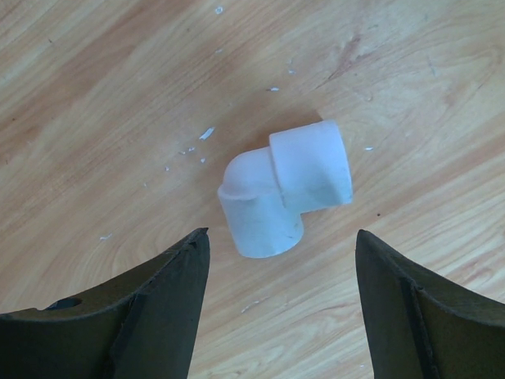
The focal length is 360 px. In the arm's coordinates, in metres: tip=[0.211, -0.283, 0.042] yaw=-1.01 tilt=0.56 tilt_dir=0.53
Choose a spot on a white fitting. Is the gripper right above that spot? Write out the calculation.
White fitting: pixel (287, 178)
Going straight down, the gripper lands at: (281, 229)
Gap right in the picture ≈ 0.002 m
Gap up in the picture ≈ 0.024 m
Picture right, in the arm's axes = (cos(yaw), sin(yaw)) = (cos(-1.01), sin(-1.01)) = (0.532, -0.847)
Picture up, in the arm's axes = (-sin(yaw), cos(yaw)) = (0.847, 0.532)
Move = gap right × picture right + gap up × picture up = 0.002 × (0.532, -0.847) + 0.024 × (0.847, 0.532) = (0.021, 0.011) m
Target = tip + move = (0.211, -0.283) + (0.021, 0.011) = (0.232, -0.272) m
Length of the move = √(0.021² + 0.011²) = 0.024 m
Lined up (within 0.02 m)? 0.024 ≥ 0.02, so no
